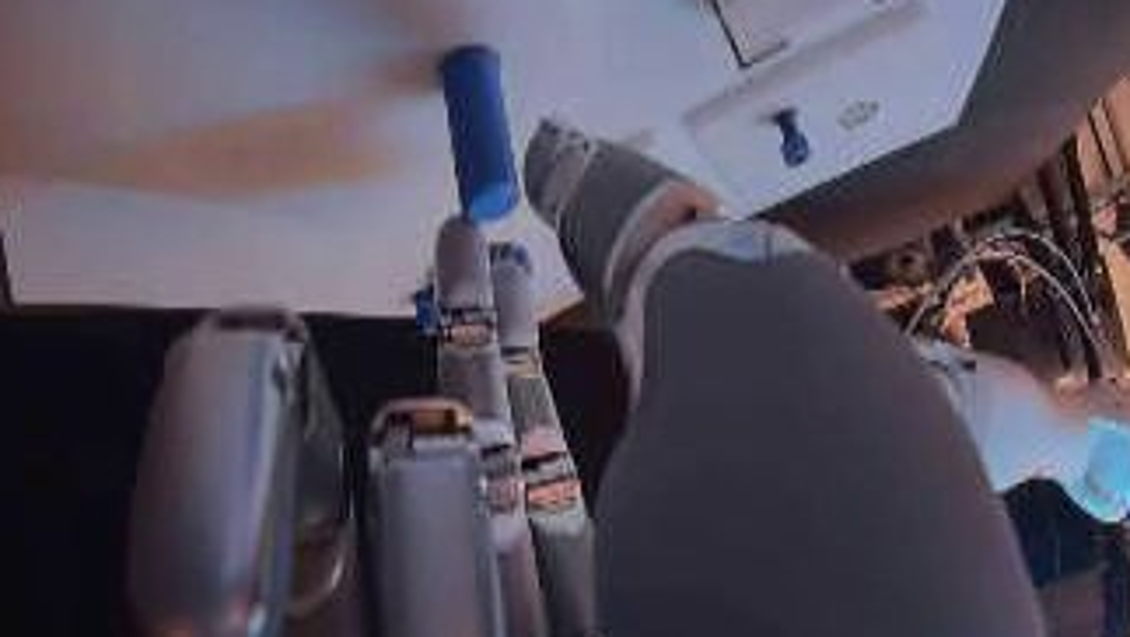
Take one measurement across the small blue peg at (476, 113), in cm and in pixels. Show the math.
Real size ≈ 4.6 cm
Opposite edges: (466, 46), (493, 222)
Apparent size = sqrt((493 - 466)^2 + (222 - 46)^2) = 178 px
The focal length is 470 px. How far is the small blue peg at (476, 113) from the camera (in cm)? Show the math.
Distance from the camera = focal length * real size / apparent size = 470 * 4.6 / 178 = 12.1 cm
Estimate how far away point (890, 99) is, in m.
0.223
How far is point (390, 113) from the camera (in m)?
0.136
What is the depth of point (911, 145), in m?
0.297
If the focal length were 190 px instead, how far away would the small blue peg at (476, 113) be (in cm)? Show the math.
Distance from the camera = focal length * real size / apparent size = 190 * 4.6 / 178 = 4.9 cm
